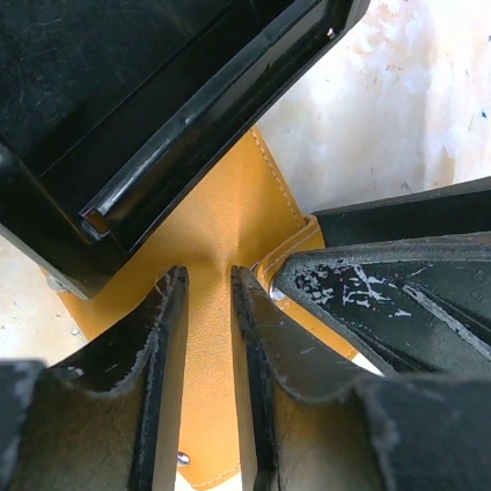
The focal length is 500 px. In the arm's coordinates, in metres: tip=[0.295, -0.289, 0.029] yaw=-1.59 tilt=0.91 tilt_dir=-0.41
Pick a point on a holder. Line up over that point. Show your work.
Holder: at (228, 214)
Where the gripper would land: (197, 276)
Error right in the image ~ 0.011 m
Error up in the image ~ 0.018 m
Image right, in the arm's axes = (cos(yaw), sin(yaw)) = (cos(-1.59), sin(-1.59)) = (-0.019, -1.000)
Image up, in the arm's axes = (-sin(yaw), cos(yaw)) = (1.000, -0.019)
Move = error right * image right + error up * image up = 0.011 * (-0.019, -1.000) + 0.018 * (1.000, -0.019) = (0.018, -0.011) m
Target = tip + move = (0.295, -0.289) + (0.018, -0.011) = (0.313, -0.300) m
Length of the move = sqrt(0.018**2 + (-0.011)**2) = 0.021 m
Lined up to begin with (within 0.02 m)? 0.021 >= 0.02, so no
